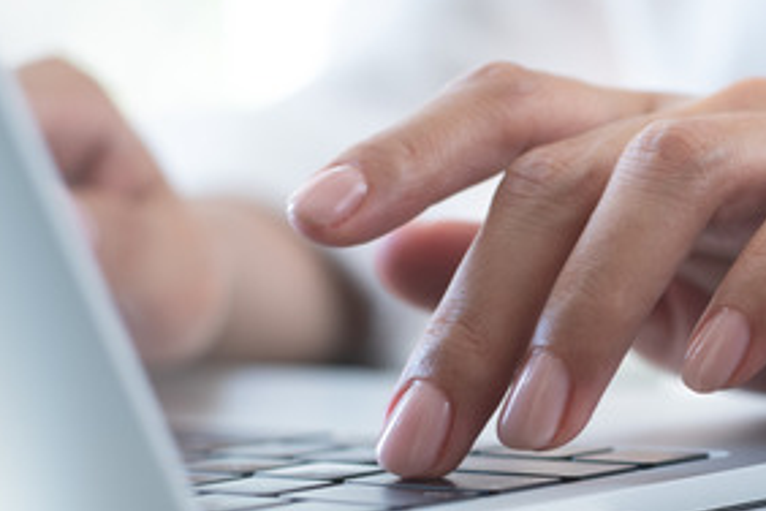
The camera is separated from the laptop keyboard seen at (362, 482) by 65.3 cm.
